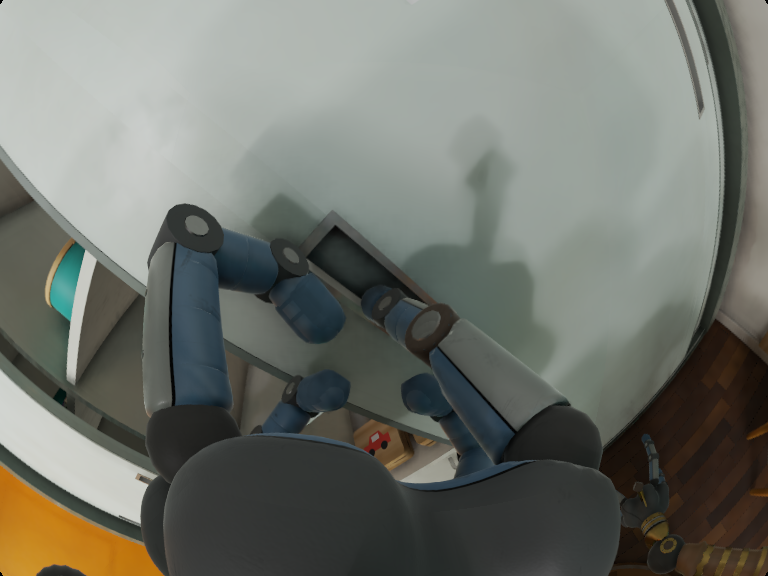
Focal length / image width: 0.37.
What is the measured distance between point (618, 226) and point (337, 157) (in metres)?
0.240

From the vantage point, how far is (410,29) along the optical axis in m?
0.097

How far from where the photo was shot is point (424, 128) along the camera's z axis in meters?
0.125

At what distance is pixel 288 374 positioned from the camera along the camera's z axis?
17.8 centimetres

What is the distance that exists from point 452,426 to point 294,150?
16.4cm

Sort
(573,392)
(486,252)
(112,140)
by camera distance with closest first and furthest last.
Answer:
(112,140) < (486,252) < (573,392)

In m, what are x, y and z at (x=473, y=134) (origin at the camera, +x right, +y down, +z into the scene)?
(0.047, -0.080, 0.131)

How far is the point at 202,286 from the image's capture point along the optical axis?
2.53 inches

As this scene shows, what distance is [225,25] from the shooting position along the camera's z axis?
7.6cm

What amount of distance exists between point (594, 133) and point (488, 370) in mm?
193

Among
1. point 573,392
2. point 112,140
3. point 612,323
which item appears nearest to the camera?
point 112,140

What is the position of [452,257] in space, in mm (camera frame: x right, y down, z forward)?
(40, -18, 165)

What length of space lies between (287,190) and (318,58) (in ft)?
0.212

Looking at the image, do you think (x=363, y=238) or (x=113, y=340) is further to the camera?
(x=113, y=340)

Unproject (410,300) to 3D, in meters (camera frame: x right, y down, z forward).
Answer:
(0.012, 0.006, 0.129)

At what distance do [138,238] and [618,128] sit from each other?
32.7cm

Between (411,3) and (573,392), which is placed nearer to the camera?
(411,3)

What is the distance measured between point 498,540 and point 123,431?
1097mm

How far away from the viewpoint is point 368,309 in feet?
0.504

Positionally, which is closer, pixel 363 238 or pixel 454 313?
pixel 454 313

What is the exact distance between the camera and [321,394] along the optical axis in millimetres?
132

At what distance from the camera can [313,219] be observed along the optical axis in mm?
135

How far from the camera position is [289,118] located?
0.355 feet
